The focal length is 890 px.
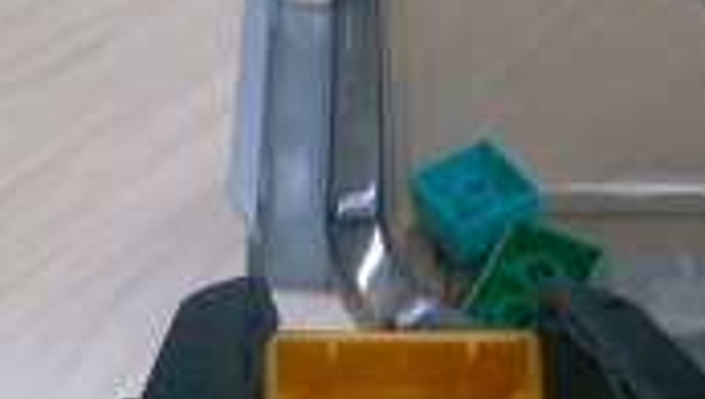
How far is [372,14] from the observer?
20.3cm

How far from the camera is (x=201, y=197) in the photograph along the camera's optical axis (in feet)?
1.09

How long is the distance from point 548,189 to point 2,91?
0.22 meters

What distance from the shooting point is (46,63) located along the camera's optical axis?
381mm

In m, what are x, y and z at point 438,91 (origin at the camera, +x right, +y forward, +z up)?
(0.034, 0.367, 0.042)

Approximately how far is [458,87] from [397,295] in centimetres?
22.7

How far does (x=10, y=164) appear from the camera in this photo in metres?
0.34

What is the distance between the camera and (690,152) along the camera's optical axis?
0.34 m

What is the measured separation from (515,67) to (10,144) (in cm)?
20.6

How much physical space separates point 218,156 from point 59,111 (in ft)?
0.23

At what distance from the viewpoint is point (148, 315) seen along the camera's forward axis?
0.986ft

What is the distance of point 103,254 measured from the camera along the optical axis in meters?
0.32

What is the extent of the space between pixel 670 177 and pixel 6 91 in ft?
0.87

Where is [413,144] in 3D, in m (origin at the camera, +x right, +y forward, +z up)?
(0.023, 0.349, 0.020)

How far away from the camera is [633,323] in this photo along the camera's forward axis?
93 millimetres

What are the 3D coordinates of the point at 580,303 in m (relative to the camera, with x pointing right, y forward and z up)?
(0.025, 0.098, -0.012)

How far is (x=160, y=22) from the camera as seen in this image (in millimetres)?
396

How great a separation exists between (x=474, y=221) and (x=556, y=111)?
92 millimetres
